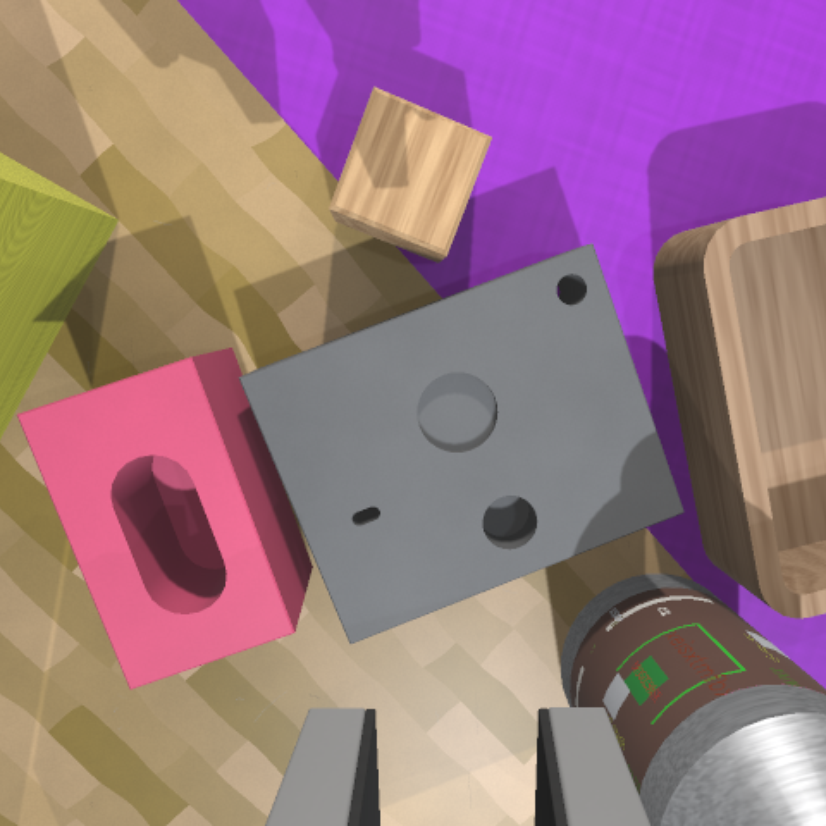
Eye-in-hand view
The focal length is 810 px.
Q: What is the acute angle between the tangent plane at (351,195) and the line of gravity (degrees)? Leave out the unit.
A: 90
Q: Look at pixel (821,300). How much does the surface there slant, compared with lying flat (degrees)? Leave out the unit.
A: 0
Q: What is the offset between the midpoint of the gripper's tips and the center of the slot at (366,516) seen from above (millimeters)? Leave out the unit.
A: 14
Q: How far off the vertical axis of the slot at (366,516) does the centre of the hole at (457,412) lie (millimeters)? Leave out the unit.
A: 41
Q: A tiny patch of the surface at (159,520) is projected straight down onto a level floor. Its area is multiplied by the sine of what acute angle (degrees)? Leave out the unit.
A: 0
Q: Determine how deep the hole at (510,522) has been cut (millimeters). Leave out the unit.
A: 14
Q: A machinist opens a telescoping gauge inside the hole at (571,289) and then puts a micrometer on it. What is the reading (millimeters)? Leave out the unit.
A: 9
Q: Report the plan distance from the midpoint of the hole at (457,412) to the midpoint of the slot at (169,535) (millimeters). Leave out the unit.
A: 84
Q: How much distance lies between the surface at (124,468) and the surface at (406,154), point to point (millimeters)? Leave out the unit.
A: 116
